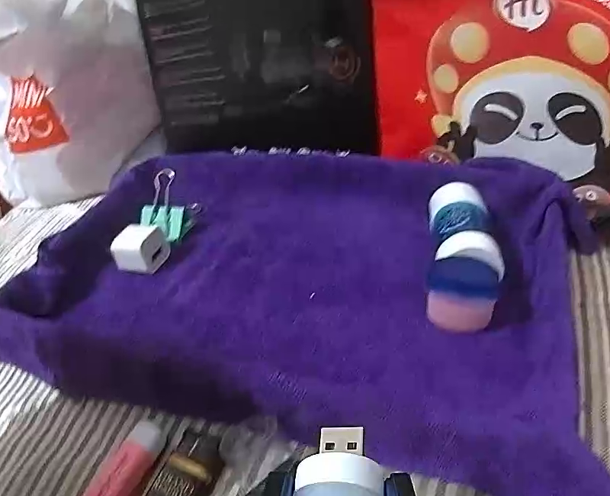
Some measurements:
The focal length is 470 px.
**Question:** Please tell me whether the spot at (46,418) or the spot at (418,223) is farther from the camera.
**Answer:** The spot at (418,223).

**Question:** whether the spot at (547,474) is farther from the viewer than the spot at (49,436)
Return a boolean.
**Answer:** False

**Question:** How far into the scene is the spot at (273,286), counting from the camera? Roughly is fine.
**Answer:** 281mm.

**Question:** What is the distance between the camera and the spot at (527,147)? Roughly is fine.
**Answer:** 302mm.

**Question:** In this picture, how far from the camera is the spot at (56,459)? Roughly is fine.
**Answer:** 201mm.

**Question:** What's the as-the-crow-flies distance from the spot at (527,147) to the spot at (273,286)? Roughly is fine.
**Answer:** 200mm.

